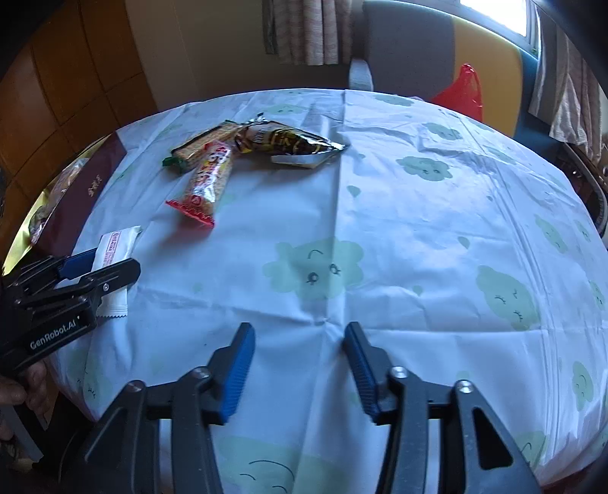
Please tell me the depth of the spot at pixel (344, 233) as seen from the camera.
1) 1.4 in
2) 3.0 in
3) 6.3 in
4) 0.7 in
3) 6.3 in
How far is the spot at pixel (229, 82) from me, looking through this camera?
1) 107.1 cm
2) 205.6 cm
1) 107.1 cm
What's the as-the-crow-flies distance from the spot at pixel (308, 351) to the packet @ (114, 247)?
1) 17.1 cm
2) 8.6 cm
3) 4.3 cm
1) 17.1 cm
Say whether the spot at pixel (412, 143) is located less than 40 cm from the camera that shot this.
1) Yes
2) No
1) Yes
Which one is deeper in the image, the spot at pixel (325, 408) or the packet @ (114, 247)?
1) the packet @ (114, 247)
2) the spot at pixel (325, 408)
1) the packet @ (114, 247)
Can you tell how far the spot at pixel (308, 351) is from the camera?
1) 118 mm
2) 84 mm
1) 118 mm
